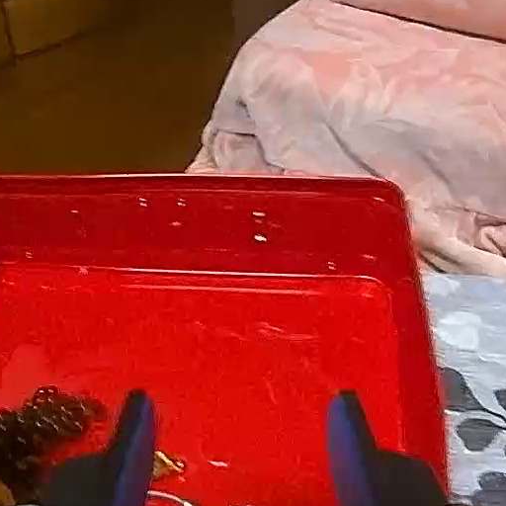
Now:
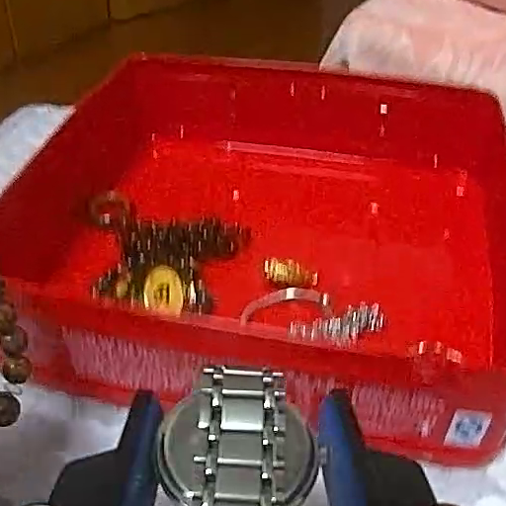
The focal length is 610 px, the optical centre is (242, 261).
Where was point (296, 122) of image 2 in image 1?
[156, 237]
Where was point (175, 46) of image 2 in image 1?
[81, 78]
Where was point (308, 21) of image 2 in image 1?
[222, 34]
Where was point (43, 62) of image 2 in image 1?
out of view
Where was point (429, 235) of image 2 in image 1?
[324, 376]
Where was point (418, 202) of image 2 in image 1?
[311, 326]
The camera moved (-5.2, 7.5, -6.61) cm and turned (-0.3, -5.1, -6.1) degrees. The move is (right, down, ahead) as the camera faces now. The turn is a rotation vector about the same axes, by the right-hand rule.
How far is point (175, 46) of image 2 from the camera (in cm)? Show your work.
In image 1: (81, 78)
Lens distortion: too large to triangulate
Estimated depth ≈ 176.2 cm
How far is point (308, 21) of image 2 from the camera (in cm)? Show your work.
In image 1: (222, 34)
Lens distortion: too large to triangulate
Estimated depth ≈ 193.4 cm
